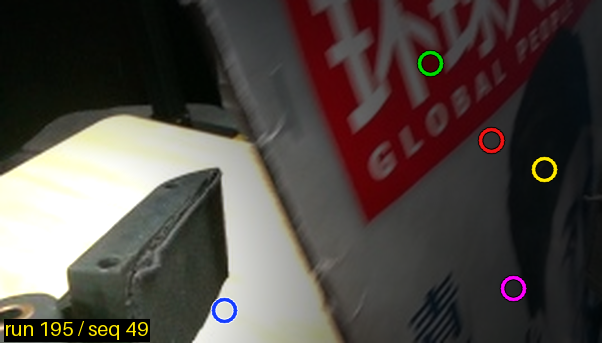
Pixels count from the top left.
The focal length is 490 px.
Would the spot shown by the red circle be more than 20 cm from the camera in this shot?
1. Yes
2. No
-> 2. No
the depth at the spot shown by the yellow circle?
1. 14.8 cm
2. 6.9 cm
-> 1. 14.8 cm
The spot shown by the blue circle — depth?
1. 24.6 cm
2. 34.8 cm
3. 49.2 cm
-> 2. 34.8 cm
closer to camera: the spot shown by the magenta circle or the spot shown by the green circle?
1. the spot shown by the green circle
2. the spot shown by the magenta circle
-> 1. the spot shown by the green circle
